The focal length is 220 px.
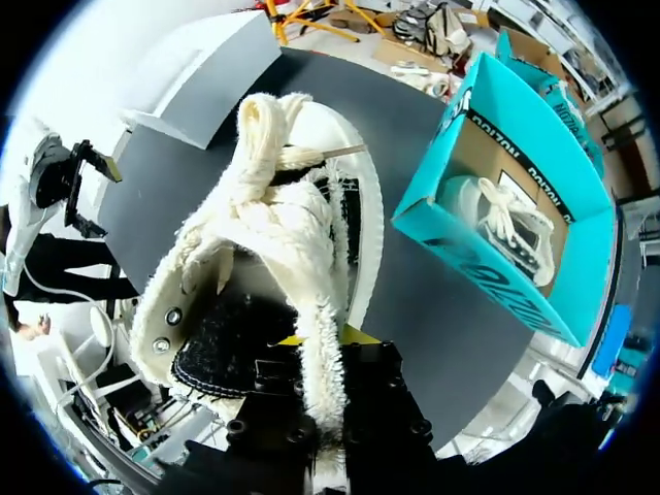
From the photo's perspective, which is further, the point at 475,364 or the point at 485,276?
the point at 475,364

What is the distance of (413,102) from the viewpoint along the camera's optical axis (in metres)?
0.320

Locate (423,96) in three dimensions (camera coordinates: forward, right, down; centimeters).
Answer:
(31.8, 17.6, -28.5)

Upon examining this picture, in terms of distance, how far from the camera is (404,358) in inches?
12.06

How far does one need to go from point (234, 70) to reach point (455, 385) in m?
0.721

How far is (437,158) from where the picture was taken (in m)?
0.187

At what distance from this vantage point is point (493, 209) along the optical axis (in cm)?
23.1

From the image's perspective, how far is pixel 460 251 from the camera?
215 mm

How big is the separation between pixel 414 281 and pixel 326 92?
36.6 centimetres

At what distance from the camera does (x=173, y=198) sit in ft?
1.160

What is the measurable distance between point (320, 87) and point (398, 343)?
0.476 meters

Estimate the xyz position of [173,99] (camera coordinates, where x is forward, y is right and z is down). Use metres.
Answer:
(0.213, -0.246, -0.227)

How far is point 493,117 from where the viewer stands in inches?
9.96

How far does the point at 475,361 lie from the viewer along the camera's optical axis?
292 mm

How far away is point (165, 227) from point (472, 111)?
0.637 metres

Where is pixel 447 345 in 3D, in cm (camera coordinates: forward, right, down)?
(30.0, 19.4, 16.9)

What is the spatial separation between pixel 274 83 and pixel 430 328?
543mm

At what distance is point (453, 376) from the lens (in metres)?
0.296

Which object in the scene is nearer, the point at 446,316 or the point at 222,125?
the point at 446,316

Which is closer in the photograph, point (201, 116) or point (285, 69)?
point (201, 116)

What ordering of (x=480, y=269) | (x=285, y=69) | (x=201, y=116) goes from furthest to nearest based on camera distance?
1. (x=285, y=69)
2. (x=201, y=116)
3. (x=480, y=269)

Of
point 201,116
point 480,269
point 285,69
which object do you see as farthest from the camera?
point 285,69

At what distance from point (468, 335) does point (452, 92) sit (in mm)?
1420
